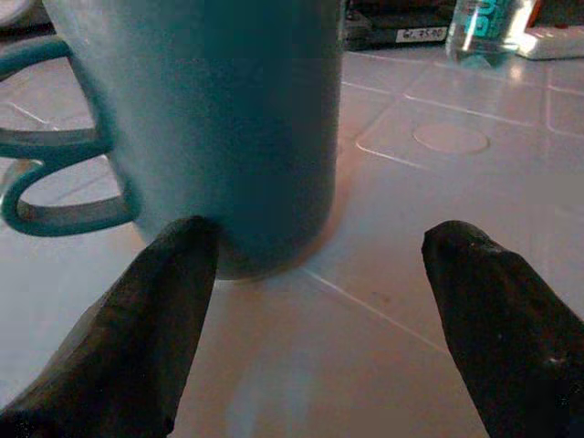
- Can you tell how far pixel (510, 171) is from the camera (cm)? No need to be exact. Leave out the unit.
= 19
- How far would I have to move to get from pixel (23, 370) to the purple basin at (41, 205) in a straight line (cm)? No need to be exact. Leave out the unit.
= not in view
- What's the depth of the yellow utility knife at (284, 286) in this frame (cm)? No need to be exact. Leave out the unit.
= yellow utility knife not visible
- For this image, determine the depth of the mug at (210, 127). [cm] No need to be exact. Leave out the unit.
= 9
